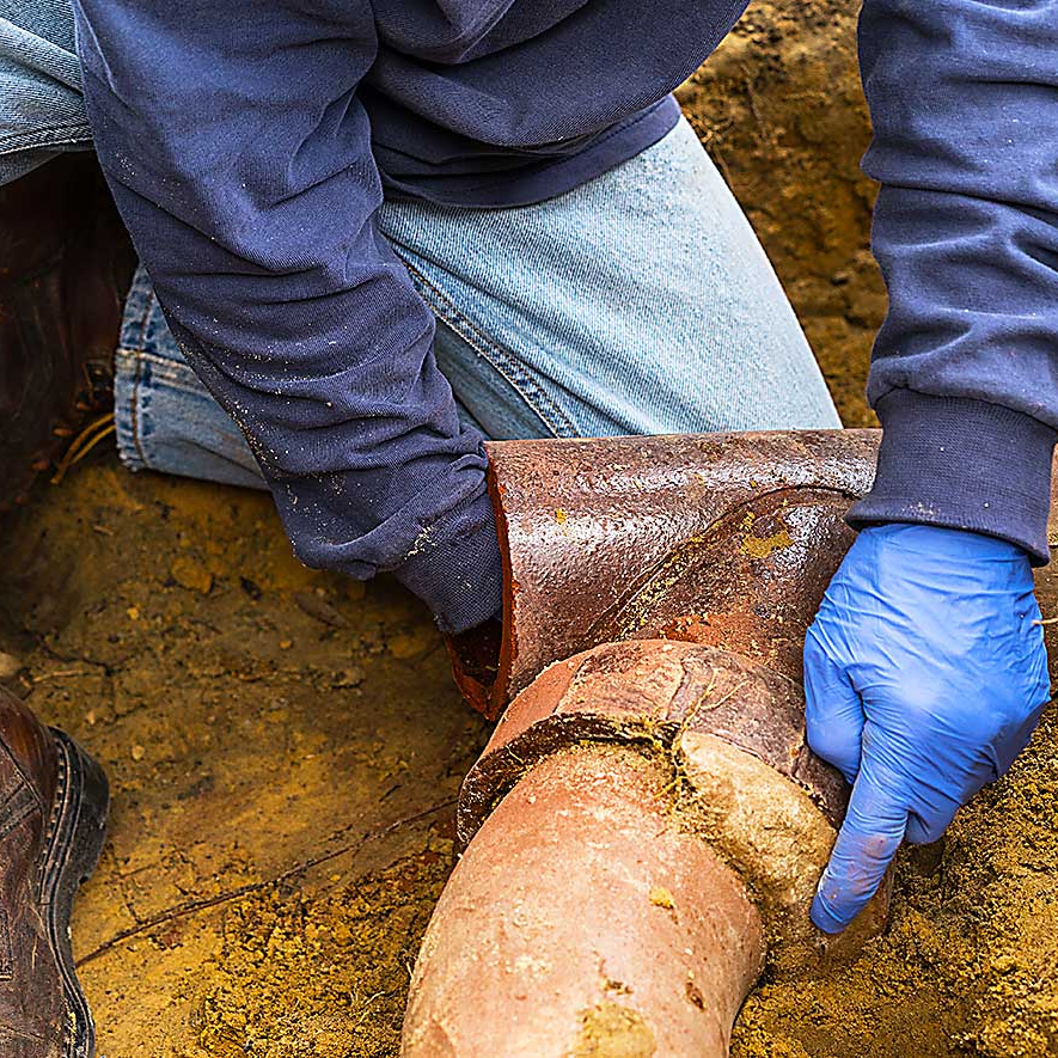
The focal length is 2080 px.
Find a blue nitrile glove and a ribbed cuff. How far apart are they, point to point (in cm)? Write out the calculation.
Blue nitrile glove: at (916, 691), depth ≈ 89.3 cm
Ribbed cuff: at (961, 469), depth ≈ 90.9 cm
Gap across the image ≈ 9.9 cm
Depth gap = 90.9 − 89.3 = 1.6 cm
Total distance = √(gap across the image² + depth gap²) = √(9.9² + 1.6²) = 10.0 cm
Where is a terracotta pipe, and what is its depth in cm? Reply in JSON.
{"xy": [794, 534], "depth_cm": 98.2}
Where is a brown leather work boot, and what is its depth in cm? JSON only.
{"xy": [1, 340], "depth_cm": 127.6}
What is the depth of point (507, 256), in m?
1.123
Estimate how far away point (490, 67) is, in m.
1.026
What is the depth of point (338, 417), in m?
1.000
